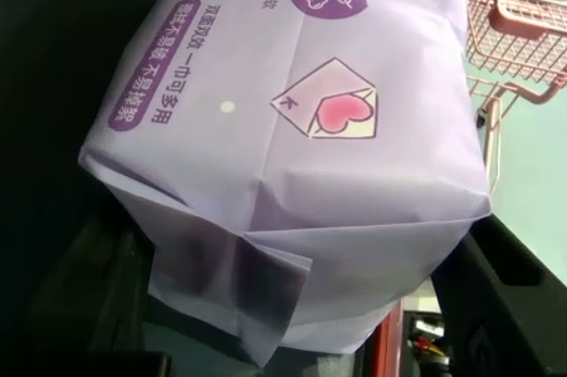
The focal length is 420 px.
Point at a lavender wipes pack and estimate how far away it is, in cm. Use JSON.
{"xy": [282, 150], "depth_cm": 8.2}
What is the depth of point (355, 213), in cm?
7.7
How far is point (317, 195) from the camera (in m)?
0.077
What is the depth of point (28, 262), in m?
0.173
